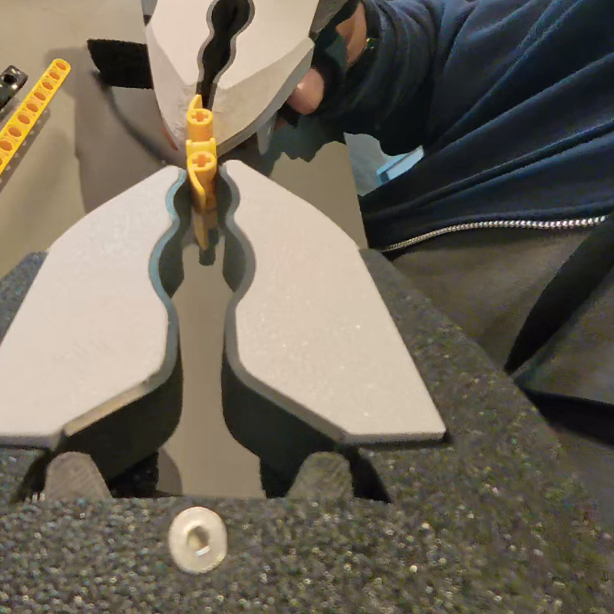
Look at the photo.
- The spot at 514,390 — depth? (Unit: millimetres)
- Estimated at 81 millimetres.
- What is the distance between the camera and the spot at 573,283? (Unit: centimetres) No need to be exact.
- 27 centimetres, roughly.
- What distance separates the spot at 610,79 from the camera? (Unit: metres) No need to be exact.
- That's 0.30 metres.
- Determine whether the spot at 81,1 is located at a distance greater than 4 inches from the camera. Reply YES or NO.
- YES
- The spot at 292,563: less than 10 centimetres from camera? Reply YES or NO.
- YES
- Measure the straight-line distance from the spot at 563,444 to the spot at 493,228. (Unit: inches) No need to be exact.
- Around 5 inches.
